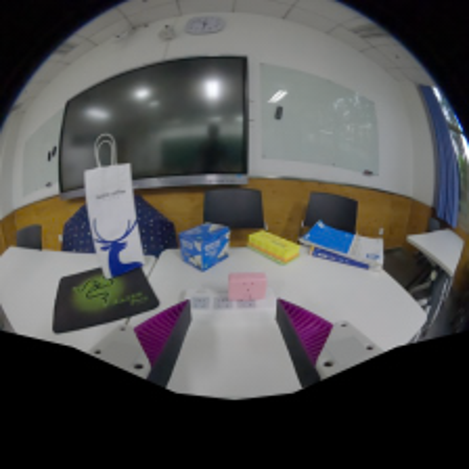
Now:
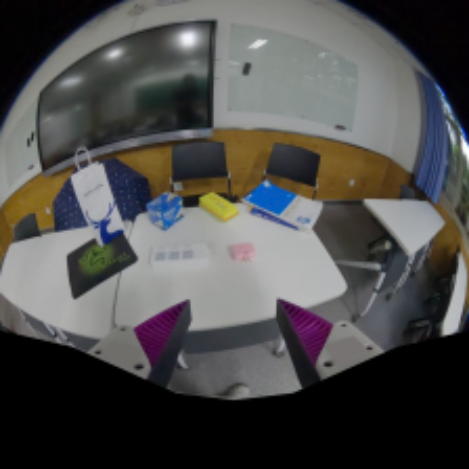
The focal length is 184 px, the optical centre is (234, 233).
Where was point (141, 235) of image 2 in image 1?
[167, 274]
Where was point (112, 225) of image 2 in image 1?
[127, 252]
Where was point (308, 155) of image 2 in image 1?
[345, 202]
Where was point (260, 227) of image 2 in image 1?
[329, 269]
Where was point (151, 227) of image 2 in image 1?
[183, 265]
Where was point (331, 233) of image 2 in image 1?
hidden
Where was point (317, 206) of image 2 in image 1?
[378, 243]
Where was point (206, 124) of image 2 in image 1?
[241, 170]
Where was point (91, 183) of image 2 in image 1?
[109, 184]
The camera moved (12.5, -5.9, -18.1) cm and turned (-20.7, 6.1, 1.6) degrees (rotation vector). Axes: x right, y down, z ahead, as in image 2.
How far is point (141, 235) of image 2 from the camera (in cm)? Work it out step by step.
In image 1: (167, 274)
Lens distortion: too large to triangulate
Depth: about 62.4 cm
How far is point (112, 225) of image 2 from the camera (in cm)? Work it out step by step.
In image 1: (127, 252)
Lens distortion: too large to triangulate
Depth: about 56.6 cm
